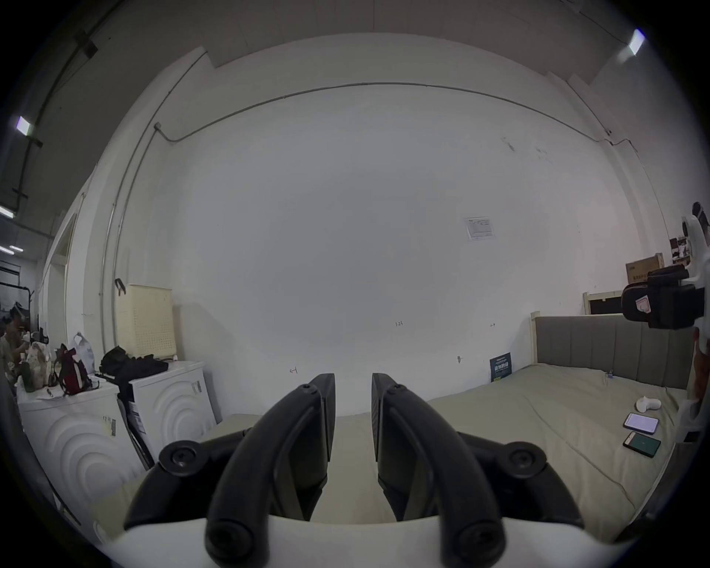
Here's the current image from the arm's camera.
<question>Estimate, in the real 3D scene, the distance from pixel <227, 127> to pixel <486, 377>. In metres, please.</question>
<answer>3.005 metres</answer>
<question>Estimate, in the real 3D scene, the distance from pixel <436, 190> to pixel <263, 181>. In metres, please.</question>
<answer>1.215 metres</answer>
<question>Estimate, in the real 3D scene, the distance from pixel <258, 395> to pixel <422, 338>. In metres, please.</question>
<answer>1.060 metres</answer>
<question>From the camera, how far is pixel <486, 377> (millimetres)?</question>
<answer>1083 millimetres</answer>
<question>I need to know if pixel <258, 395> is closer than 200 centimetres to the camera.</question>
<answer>yes</answer>
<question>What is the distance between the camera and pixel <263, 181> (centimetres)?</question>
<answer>130.5 centimetres</answer>
